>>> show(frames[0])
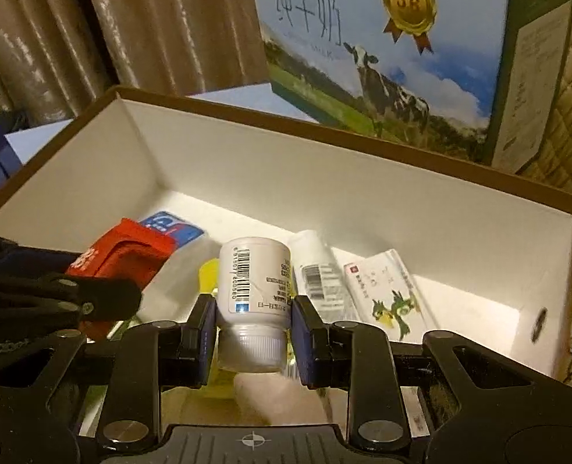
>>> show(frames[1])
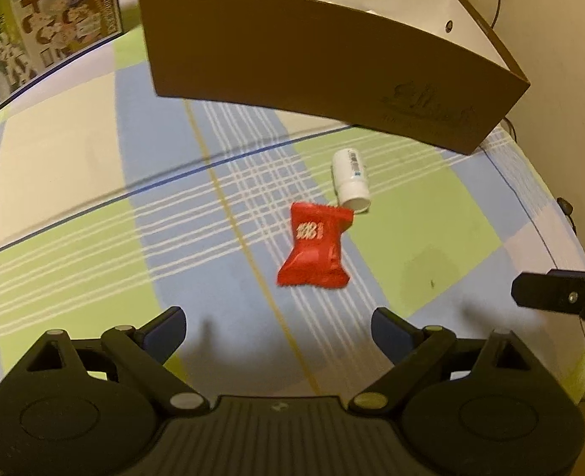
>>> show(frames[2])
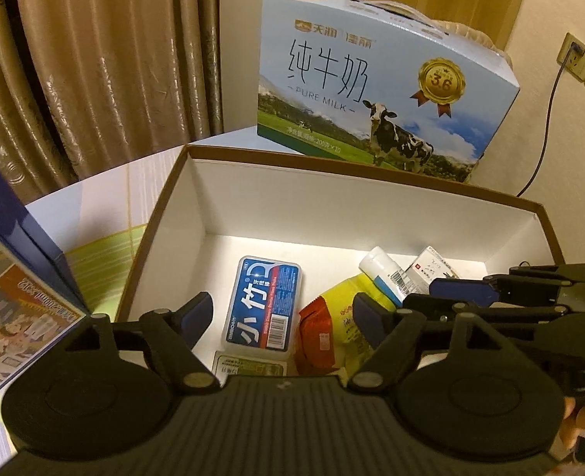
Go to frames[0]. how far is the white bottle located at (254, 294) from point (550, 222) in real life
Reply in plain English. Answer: The segment joining point (550, 222) and the white bottle located at (254, 294) has a length of 17.2 cm.
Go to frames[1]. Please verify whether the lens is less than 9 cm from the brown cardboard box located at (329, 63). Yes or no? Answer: no
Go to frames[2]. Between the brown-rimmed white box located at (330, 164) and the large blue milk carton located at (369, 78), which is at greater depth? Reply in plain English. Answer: Of the brown-rimmed white box located at (330, 164) and the large blue milk carton located at (369, 78), the one sitting further away is the large blue milk carton.
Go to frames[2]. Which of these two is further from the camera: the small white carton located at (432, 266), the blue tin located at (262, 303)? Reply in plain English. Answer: Out of the small white carton located at (432, 266) and the blue tin located at (262, 303), the one further from the camera is the small white carton.
